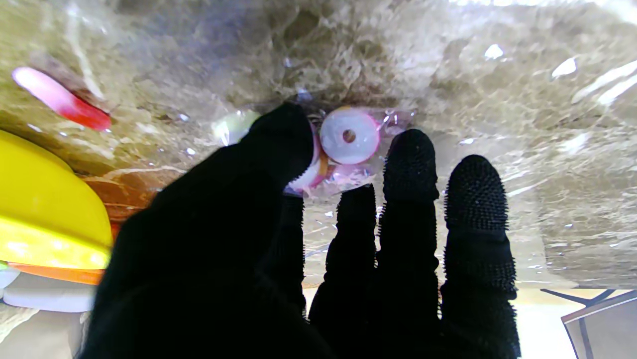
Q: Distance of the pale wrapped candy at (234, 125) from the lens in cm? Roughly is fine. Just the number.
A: 12
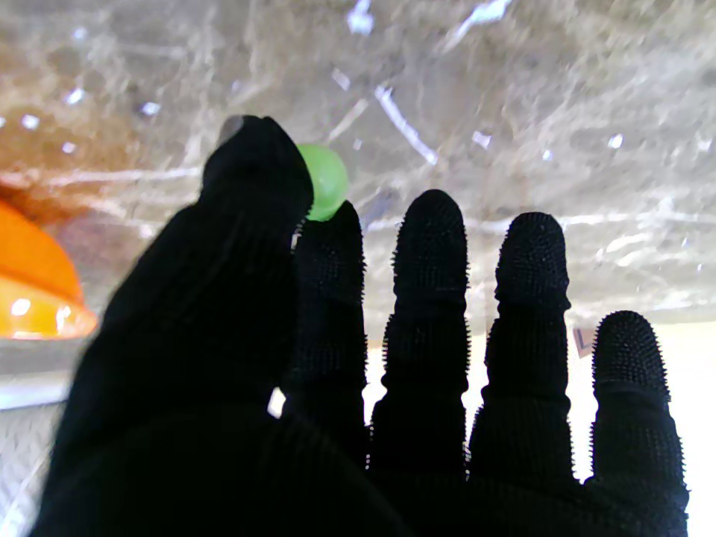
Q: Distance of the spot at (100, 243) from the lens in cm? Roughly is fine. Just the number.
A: 25
